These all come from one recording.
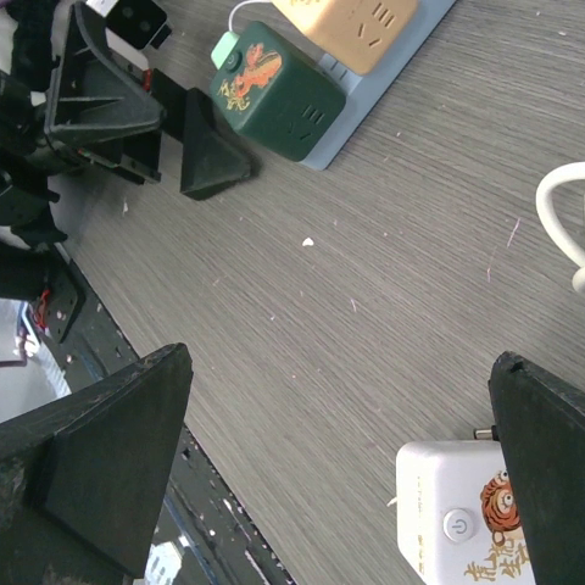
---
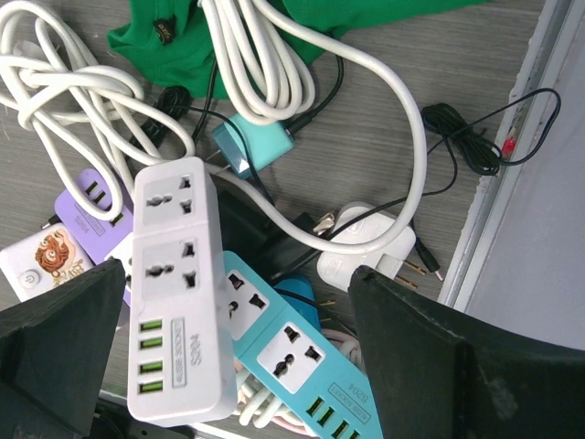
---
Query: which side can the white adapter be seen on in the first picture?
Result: right
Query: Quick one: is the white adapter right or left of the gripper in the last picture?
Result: left
